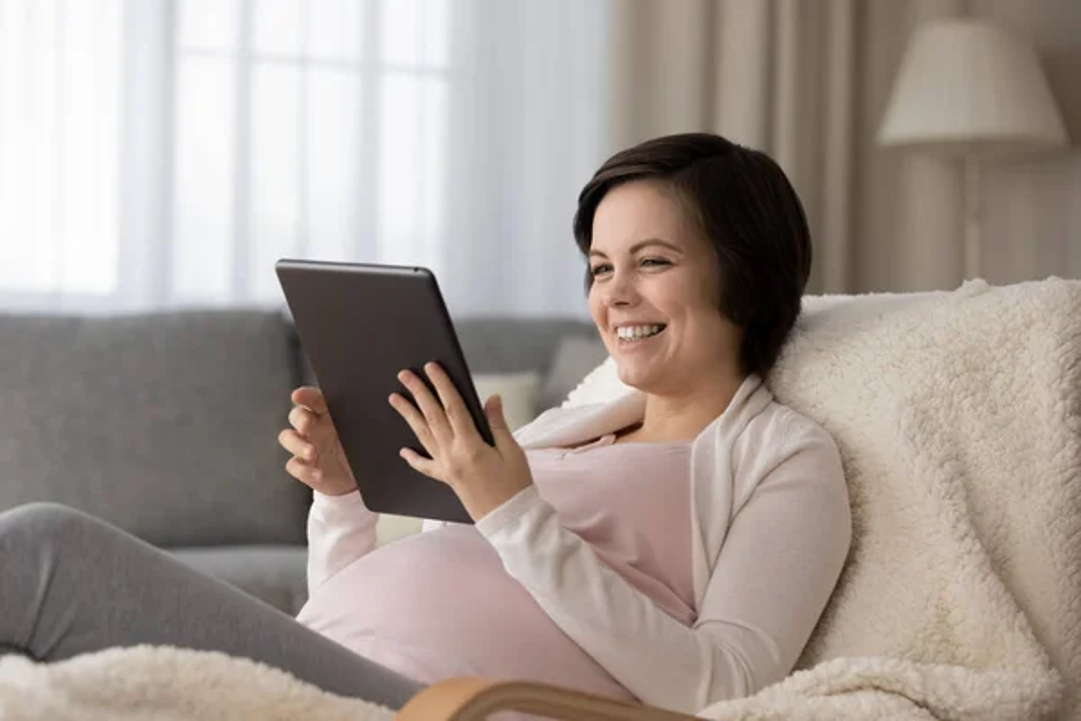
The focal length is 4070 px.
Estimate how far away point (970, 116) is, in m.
6.183
